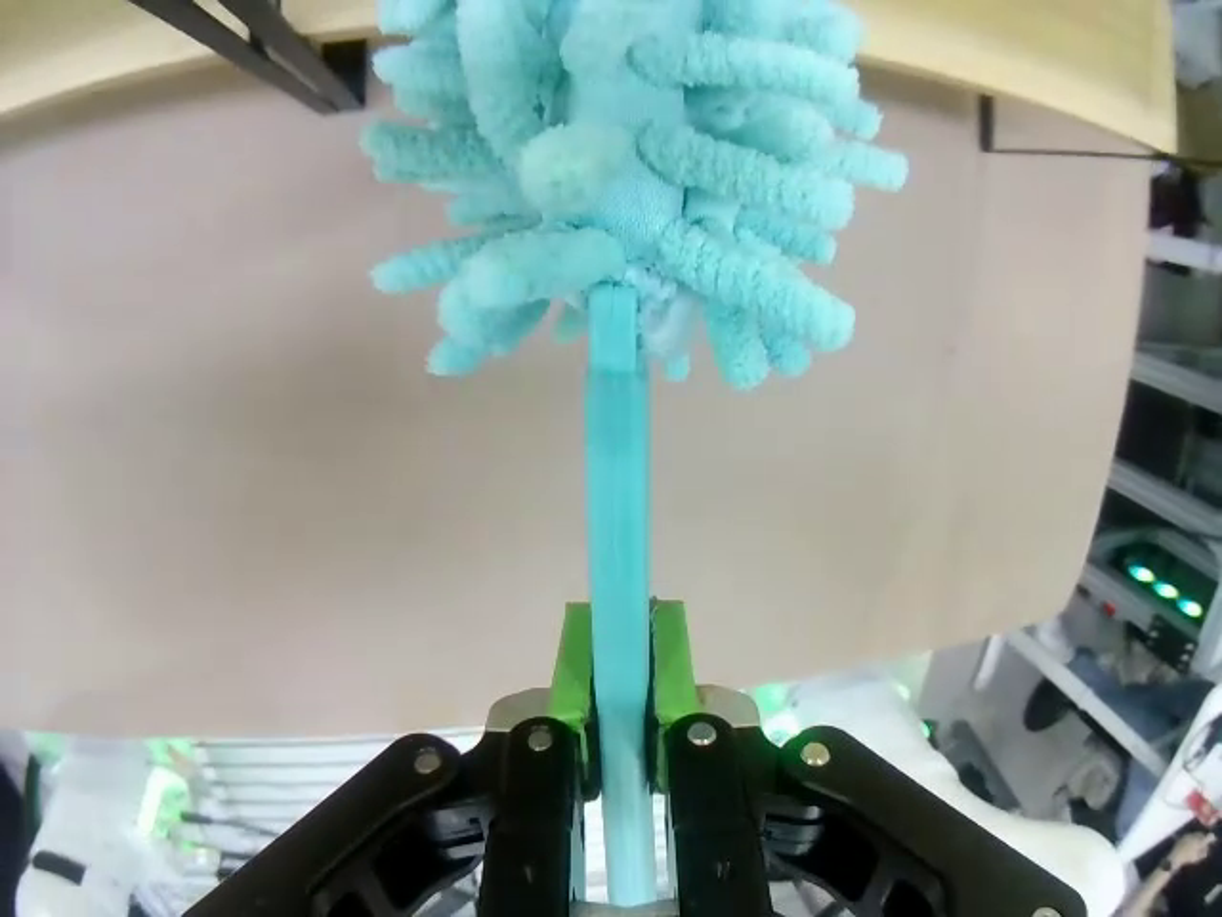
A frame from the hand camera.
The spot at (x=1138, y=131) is 161 mm above the table.
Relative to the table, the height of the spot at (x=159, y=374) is 0 mm.
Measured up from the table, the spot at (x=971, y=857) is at 340 mm.
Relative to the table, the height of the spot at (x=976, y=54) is 161 mm.
